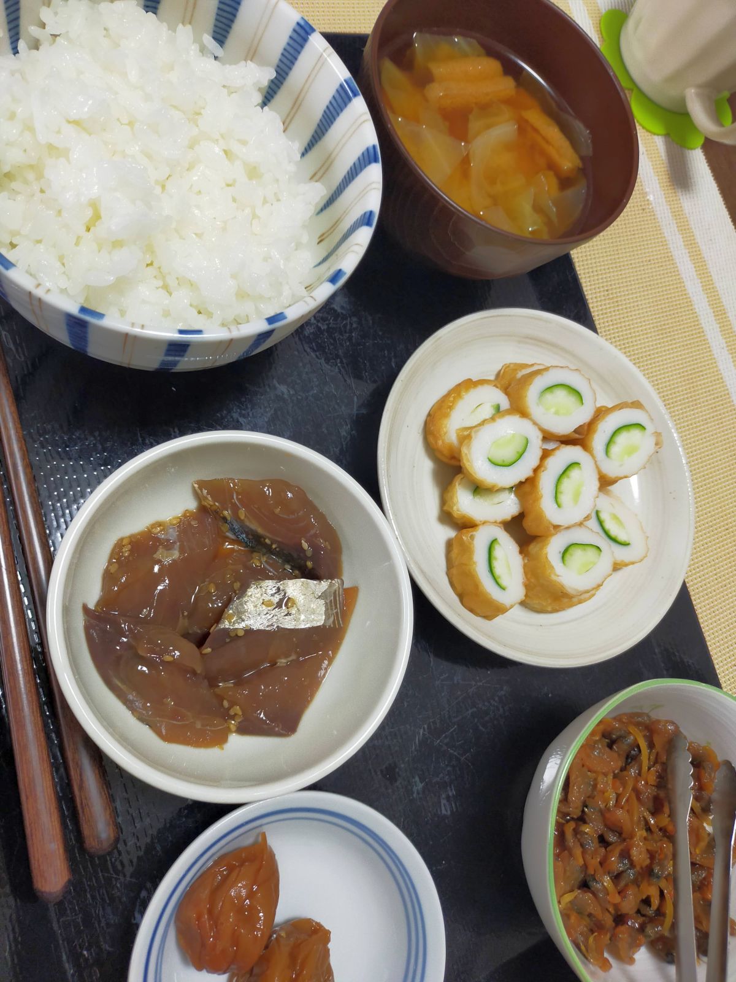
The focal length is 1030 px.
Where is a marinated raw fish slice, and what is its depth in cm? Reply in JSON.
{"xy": [272, 672], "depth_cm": 31.4}
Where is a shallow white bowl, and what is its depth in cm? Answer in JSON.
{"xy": [346, 676], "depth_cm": 32.6}
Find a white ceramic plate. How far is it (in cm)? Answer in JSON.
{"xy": [431, 477], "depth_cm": 37.0}
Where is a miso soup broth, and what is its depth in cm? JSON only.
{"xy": [490, 134], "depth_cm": 36.8}
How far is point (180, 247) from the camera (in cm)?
30.8
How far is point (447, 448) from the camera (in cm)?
36.1
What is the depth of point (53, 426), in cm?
33.2
